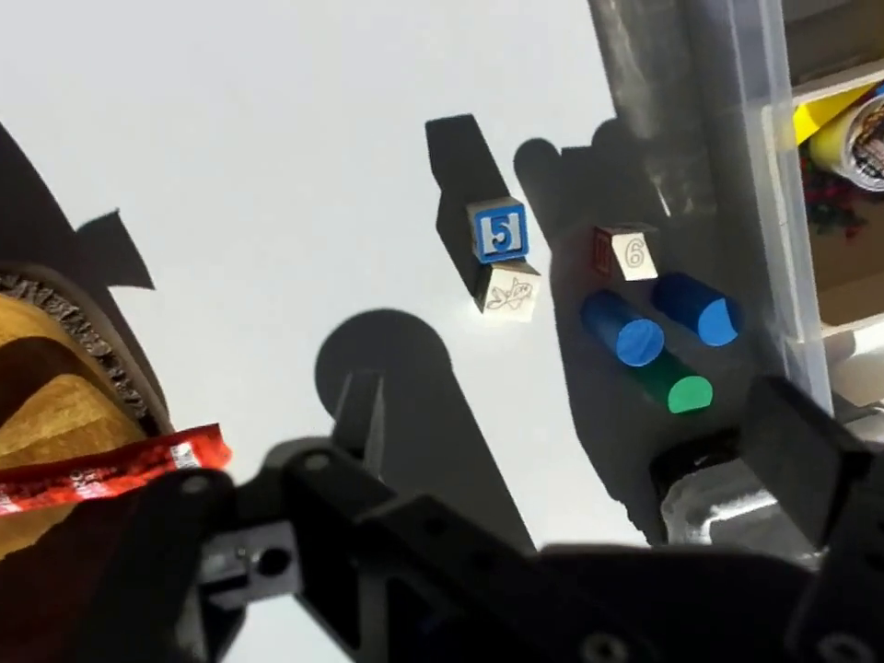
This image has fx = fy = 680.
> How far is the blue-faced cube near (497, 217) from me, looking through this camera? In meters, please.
0.381 meters
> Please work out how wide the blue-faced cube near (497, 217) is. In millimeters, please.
32 millimeters
